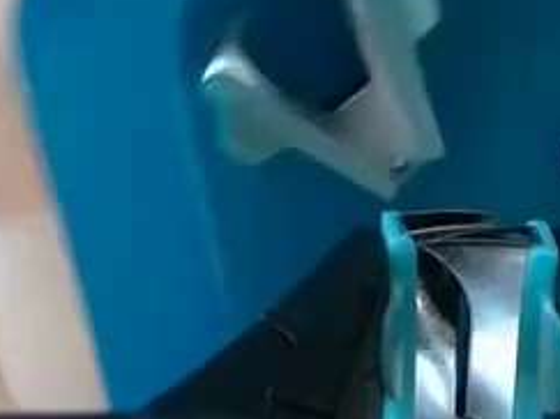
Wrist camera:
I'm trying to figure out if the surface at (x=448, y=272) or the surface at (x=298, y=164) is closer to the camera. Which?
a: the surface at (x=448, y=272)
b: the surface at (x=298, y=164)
a: the surface at (x=448, y=272)
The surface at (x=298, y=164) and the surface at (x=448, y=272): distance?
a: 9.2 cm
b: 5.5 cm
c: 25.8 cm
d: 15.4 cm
a: 9.2 cm
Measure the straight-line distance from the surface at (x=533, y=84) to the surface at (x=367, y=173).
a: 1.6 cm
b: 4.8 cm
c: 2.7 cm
b: 4.8 cm
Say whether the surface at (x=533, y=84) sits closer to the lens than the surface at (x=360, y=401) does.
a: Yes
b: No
b: No
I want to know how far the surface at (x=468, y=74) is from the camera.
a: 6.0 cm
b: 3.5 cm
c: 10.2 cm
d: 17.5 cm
d: 17.5 cm
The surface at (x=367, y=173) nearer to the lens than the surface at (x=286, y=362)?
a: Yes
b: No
b: No
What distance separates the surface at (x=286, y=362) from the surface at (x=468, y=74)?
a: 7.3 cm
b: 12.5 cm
b: 12.5 cm
